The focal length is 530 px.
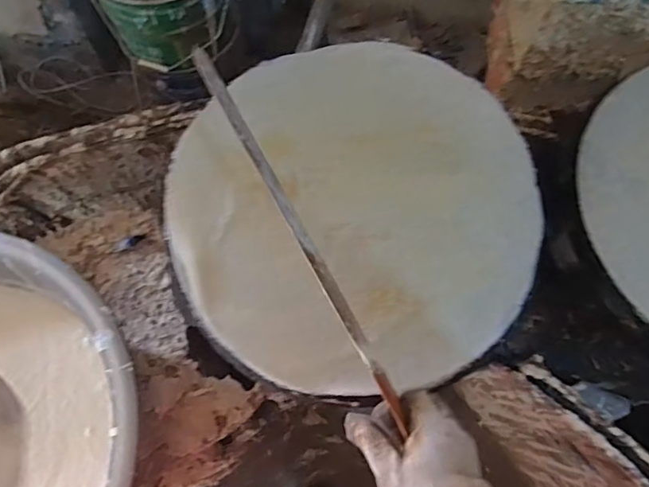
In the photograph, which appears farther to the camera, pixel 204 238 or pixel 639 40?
pixel 639 40

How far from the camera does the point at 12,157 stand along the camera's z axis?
2.554 feet

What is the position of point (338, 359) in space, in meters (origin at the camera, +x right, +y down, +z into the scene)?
(0.014, 0.111, 0.513)

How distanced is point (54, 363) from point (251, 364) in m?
0.332

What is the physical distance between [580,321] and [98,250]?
2.291ft

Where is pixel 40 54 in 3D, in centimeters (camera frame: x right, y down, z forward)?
(-84.4, -56.4, 157.9)

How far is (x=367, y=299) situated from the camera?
0.523 meters

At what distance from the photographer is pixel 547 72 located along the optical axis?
2.672 feet

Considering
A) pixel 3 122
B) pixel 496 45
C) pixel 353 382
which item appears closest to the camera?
pixel 353 382

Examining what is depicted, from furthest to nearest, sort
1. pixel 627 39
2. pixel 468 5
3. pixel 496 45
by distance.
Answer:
pixel 468 5
pixel 496 45
pixel 627 39

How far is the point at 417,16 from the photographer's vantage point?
153.3 centimetres

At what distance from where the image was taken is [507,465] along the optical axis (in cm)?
127.1

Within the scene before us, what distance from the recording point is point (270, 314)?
20.76 inches

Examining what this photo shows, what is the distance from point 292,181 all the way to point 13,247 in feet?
1.210

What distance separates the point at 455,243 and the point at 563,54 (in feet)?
1.450

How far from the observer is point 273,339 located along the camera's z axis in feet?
1.710

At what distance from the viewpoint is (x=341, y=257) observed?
537mm

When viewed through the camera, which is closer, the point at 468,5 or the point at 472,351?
the point at 472,351

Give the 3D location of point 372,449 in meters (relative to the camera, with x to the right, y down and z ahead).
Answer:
(0.040, 0.167, 0.435)

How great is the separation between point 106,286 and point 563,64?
0.775m

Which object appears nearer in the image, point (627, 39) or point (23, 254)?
point (23, 254)

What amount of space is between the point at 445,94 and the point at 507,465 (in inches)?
40.25

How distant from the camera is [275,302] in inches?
20.93
